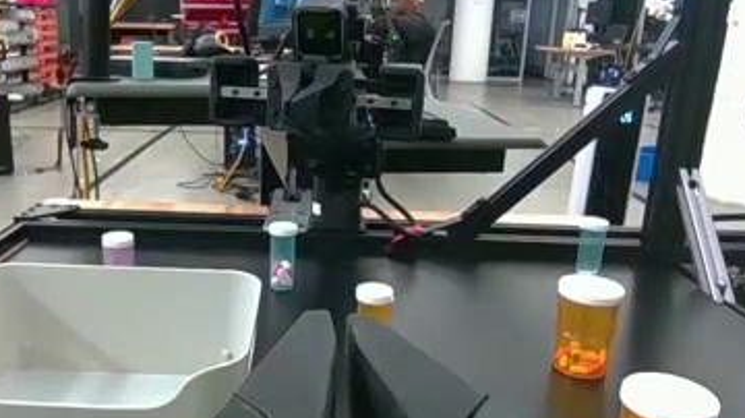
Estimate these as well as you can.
Prompt: how should the end effector move to reach the white bin located at column 71, row 365, relative to itself
a) right by 157 mm, down by 196 mm, forward by 306 mm
b) left by 157 mm, up by 196 mm, forward by 306 mm
c) left by 157 mm, down by 196 mm, forward by 306 mm
d) right by 157 mm, up by 196 mm, forward by 306 mm
Response: c

Prompt: Along the gripper's pointing direction, would the white cap located at column 663, row 396 lie beyond a 300 mm advance?
a) Yes
b) No
Response: b

Prompt: Which direction, left or right, aligns the end effector with the white cap located at column 663, row 396?
a) left
b) right
Response: b

Prompt: As viewed from the wrist camera, by how much is the white cap located at column 663, row 396 above or below the gripper's line?
a) up by 151 mm
b) down by 151 mm
Response: b

